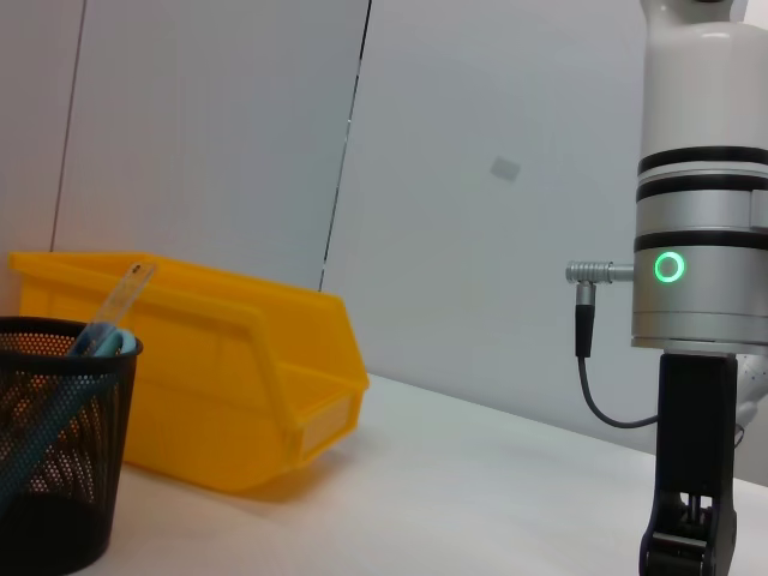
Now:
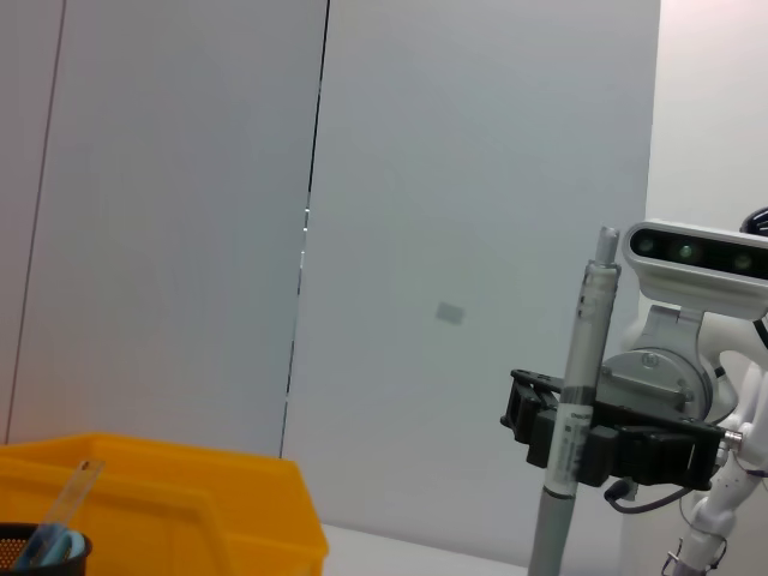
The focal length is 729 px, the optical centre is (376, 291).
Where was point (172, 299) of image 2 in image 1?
[219, 125]
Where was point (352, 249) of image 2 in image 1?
[407, 92]
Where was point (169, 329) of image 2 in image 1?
[216, 157]
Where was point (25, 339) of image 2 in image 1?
[71, 145]
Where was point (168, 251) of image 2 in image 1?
[217, 72]
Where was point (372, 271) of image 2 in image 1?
[426, 118]
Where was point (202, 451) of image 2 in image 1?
[247, 279]
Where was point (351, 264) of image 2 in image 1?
[404, 109]
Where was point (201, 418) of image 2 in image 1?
[243, 253]
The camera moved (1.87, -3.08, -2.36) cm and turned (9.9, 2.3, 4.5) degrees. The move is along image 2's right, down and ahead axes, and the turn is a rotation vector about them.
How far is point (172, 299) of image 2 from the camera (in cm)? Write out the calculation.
Same point in image 1: (219, 125)
Lens distortion: small
With the camera's turn undone = (219, 125) rotated by (-9.9, -2.3, -4.5) degrees = (184, 266)
Shift in y = 266 - 299 = -33 px
Pixels from centre = 266 - 291 = -25 px
Depth = (focal length * move down - pixels from centre * move ahead) / shift = (729 * (-3.08) - (-25) * (-2.36)) / (-33) = (-2245.32 - 59) / (-33) = -2304.32 / (-33) = 69.8 cm
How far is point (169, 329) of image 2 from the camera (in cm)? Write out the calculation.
Same point in image 1: (216, 157)
Lens distortion: small
With the camera's turn undone = (216, 157) rotated by (-9.9, -2.3, -4.5) degrees = (183, 298)
Shift in y = 298 - 329 = -31 px
Pixels from centre = 298 - 291 = 7 px
Depth = (focal length * move down - pixels from centre * move ahead) / shift = (729 * (-3.08) - 7 * (-2.36)) / (-31) = (-2245.32 - (-16.52)) / (-31) = -2228.8 / (-31) = 71.9 cm
